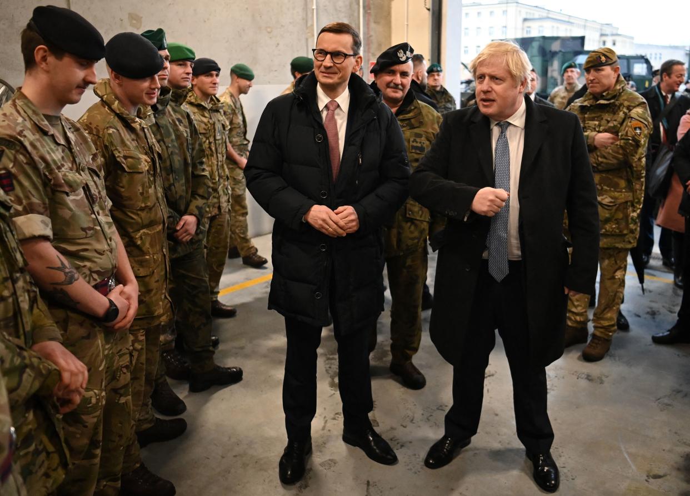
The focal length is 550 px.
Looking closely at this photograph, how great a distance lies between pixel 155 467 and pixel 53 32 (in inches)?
76.0

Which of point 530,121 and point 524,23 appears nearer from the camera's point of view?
point 530,121

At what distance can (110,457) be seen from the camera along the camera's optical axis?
2.12 m

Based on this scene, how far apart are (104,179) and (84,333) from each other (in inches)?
30.8

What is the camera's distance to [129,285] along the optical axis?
6.55 ft

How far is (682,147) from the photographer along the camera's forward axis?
3.70 metres

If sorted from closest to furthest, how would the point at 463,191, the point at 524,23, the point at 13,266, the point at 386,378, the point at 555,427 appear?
the point at 13,266 < the point at 463,191 < the point at 555,427 < the point at 386,378 < the point at 524,23

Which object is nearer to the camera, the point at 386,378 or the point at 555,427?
the point at 555,427

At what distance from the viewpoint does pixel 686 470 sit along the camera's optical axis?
8.23 ft

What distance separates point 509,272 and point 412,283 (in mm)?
974

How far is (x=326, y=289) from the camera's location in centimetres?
234

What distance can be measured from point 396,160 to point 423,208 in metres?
0.78

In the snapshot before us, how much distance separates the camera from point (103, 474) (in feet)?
6.96

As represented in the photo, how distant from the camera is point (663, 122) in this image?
16.3 ft

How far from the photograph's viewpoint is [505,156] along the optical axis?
2.25 meters

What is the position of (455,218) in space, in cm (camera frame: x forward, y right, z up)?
(224, 45, 12)

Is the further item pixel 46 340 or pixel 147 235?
pixel 147 235

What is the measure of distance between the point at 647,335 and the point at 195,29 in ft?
16.5

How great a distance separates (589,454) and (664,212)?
2.44 metres

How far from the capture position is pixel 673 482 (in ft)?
7.99

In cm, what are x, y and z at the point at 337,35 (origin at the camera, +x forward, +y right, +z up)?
(227, -3, 88)

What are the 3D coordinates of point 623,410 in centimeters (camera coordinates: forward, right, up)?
(303, 154, -90)

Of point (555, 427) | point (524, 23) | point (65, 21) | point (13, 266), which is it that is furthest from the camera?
point (524, 23)
